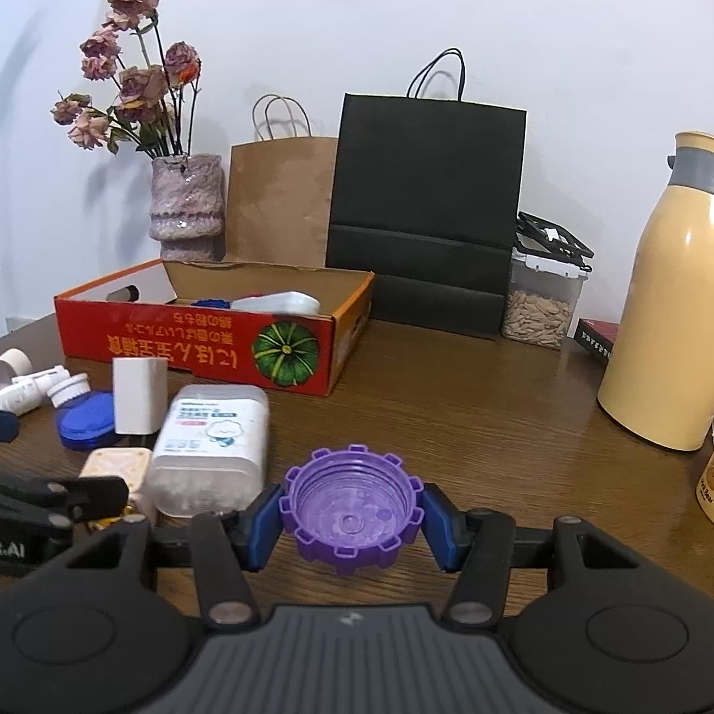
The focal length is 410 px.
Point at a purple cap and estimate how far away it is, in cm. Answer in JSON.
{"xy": [350, 509], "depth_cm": 14.2}
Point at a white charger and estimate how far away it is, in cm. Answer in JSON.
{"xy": [139, 378], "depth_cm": 24.3}
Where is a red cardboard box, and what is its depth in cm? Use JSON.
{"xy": [136, 311], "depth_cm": 34.1}
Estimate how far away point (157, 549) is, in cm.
8.6
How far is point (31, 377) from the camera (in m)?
0.288
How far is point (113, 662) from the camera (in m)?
0.039
